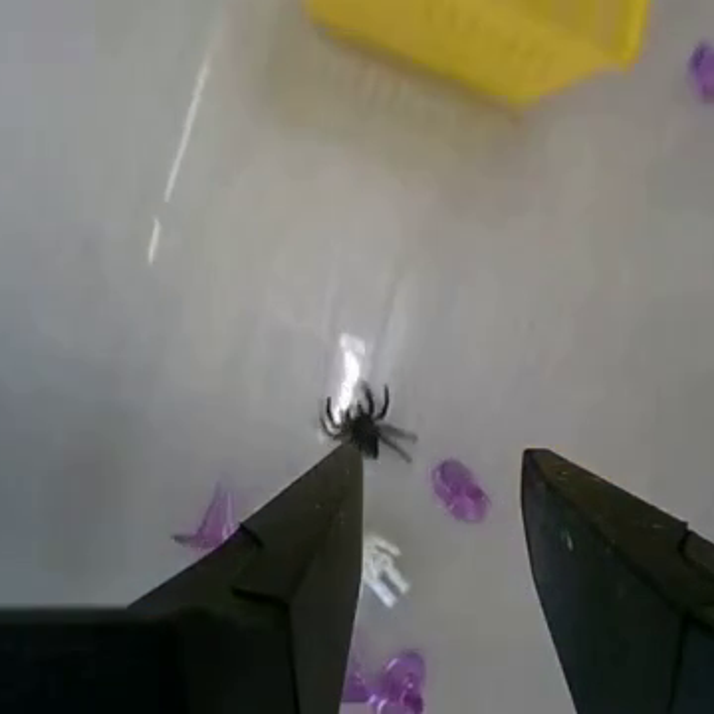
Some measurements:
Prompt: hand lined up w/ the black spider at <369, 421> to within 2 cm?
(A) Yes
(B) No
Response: B

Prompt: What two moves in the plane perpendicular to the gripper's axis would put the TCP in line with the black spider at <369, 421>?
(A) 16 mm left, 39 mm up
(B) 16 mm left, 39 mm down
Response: B

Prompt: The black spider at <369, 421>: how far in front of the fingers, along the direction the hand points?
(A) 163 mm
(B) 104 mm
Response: B

